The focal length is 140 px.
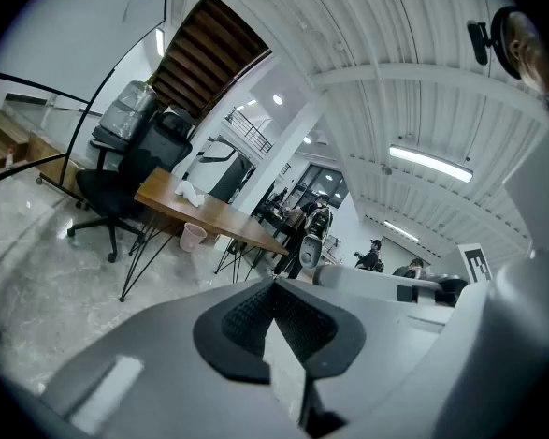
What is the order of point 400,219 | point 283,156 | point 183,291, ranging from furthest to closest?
point 400,219
point 283,156
point 183,291

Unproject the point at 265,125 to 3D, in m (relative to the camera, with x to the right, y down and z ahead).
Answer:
(-0.543, -5.551, 7.386)

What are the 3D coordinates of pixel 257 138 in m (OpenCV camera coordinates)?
(-0.968, -4.709, 7.402)

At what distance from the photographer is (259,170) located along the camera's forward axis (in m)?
1.92

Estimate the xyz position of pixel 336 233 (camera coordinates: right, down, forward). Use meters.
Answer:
(2.562, 0.602, 5.625)

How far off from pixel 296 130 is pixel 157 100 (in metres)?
2.91

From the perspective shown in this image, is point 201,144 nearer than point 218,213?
No

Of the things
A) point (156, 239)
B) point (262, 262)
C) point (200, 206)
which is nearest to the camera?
point (200, 206)

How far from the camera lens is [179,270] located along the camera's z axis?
3.839 feet

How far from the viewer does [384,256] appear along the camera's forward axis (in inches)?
189.05

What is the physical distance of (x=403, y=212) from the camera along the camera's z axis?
3.31 metres

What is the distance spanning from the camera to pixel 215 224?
67.1 centimetres

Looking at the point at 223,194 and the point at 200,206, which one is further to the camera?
the point at 223,194

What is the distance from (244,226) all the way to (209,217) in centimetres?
30.5

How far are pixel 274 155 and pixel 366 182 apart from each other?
304.4 cm

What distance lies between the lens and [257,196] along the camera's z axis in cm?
194.7

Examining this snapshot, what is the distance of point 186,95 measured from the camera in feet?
6.43

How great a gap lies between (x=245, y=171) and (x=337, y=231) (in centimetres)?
481.3

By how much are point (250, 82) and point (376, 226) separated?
19.715 feet

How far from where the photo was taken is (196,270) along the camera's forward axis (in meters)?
1.34

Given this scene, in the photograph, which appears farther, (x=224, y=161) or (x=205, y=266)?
(x=224, y=161)

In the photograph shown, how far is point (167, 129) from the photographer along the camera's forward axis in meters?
0.93

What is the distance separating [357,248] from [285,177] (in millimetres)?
4644
